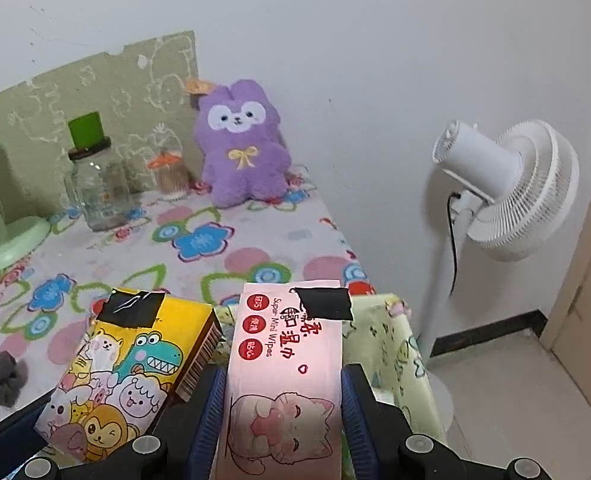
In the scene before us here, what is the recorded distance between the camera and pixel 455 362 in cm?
112.4

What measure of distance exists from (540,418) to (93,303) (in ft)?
4.081

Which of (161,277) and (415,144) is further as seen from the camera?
(415,144)

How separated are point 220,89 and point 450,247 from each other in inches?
26.30

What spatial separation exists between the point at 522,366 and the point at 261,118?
3.852 ft

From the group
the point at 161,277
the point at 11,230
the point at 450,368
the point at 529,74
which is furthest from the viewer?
the point at 450,368

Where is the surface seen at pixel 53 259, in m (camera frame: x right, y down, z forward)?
(-0.380, 0.020, 0.487)

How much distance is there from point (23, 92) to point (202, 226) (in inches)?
18.34

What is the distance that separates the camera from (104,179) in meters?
0.512

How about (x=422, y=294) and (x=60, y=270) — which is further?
(x=422, y=294)

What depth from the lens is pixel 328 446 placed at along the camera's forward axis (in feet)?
0.335

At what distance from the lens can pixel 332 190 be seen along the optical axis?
760 mm

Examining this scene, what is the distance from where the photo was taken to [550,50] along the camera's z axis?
65.1 cm

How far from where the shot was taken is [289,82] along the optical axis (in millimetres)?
632

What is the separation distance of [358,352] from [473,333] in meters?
1.099

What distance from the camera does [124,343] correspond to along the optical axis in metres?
0.122

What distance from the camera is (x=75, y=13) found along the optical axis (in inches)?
18.70

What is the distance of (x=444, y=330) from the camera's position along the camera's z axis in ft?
3.533

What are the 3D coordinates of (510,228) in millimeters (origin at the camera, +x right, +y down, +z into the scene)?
(370, -28, 555)

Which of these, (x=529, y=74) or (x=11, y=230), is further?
(x=529, y=74)

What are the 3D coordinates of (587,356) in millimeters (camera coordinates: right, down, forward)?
(991, 352, 899)

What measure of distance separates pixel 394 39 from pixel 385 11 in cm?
6.0

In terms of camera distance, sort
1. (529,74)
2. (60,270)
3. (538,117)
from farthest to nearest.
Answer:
(538,117)
(529,74)
(60,270)
